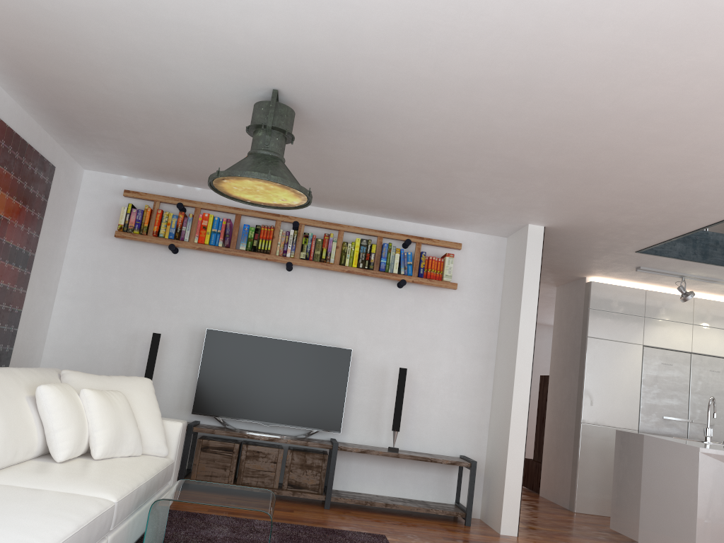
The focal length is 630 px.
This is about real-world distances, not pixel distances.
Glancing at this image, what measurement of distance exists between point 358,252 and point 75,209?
249cm

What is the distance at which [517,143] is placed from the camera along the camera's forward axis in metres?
3.71

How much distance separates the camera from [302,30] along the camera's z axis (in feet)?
9.24

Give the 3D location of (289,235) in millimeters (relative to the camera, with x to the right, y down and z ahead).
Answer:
(-635, -319, 5493)

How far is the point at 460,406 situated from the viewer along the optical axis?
5537 mm

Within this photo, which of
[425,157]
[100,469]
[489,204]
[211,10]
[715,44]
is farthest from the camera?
[489,204]

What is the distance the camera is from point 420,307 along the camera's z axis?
5.64 meters

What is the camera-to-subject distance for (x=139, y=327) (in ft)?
17.5

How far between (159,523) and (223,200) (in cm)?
311

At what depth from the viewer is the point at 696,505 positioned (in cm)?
467

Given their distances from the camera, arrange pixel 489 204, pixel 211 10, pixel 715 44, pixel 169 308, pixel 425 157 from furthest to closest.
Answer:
pixel 169 308, pixel 489 204, pixel 425 157, pixel 211 10, pixel 715 44

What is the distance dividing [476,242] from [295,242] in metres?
1.67

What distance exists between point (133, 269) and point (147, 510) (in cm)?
264

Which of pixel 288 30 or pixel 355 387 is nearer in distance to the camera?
pixel 288 30

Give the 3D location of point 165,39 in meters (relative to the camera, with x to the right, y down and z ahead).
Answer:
(-0.96, -1.13, 3.07)

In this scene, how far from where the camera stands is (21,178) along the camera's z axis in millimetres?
4368

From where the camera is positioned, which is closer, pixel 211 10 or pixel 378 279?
pixel 211 10

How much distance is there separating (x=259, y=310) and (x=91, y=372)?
4.85 feet

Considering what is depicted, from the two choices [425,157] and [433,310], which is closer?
[425,157]

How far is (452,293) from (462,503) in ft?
5.96

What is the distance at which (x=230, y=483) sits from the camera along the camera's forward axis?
491 centimetres

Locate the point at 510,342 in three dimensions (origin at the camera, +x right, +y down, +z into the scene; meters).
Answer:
(1.26, 0.60, 5.30)

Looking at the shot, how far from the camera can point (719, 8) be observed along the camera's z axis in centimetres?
229
